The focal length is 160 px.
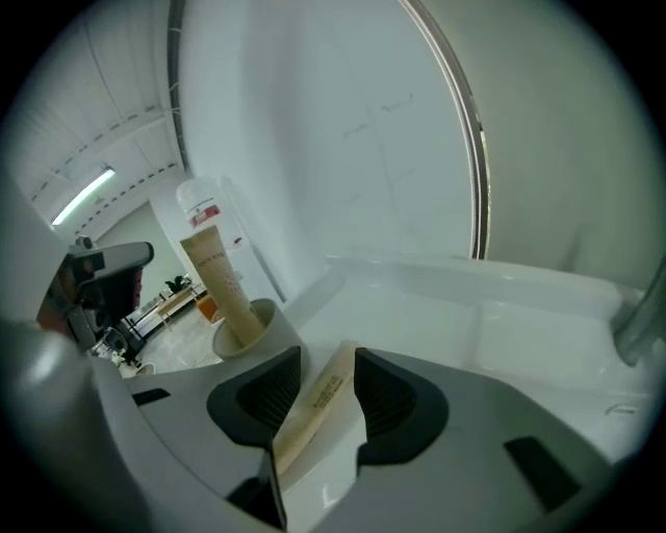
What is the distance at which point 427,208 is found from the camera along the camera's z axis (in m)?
0.177

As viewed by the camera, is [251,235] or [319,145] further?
[251,235]

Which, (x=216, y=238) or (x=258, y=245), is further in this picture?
(x=258, y=245)

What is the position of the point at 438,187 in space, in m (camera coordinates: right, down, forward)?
(0.125, -0.096, 0.153)

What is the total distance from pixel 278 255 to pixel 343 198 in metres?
0.517

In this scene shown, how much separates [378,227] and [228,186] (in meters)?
0.914

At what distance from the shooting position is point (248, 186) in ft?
1.800

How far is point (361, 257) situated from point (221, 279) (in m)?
0.235

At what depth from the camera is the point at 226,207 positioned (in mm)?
802

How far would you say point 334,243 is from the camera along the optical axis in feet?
1.184

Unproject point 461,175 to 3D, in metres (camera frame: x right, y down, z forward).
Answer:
(0.141, -0.102, 0.128)

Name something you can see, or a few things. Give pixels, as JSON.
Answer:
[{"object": "worktop", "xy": [489, 323]}, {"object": "tan toothbrush", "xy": [310, 409]}, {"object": "cup", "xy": [279, 338]}]

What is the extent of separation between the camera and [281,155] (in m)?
0.317

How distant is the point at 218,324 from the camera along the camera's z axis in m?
1.055

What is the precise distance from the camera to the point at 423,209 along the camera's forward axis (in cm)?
18.2

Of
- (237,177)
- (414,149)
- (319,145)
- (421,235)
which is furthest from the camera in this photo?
(237,177)

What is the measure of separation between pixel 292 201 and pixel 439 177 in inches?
13.35

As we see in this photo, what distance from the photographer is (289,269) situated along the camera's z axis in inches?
27.26
